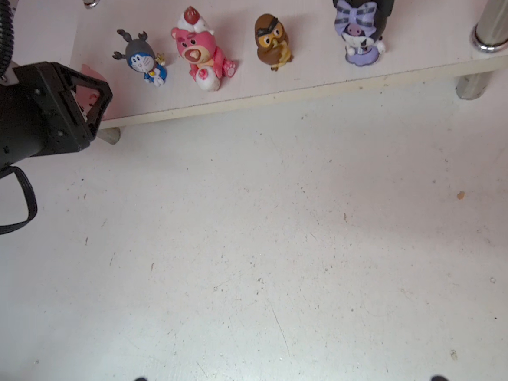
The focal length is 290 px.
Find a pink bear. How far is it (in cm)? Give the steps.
Position in the image: (198, 48)
Edges: (186, 60), (215, 39)
Span in the image = √((215 − 186)² + (60 − 39)²) = 36 px
Actual span ≈ 3.3 cm
Distance = focal length × actual span ÷ span in the image = 290 × 3.3 ÷ 36 = 26.6 cm
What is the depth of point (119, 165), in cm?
42.5
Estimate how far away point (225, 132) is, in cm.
38.0
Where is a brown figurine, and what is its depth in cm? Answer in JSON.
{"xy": [270, 34], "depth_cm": 25.9}
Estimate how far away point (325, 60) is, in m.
0.280
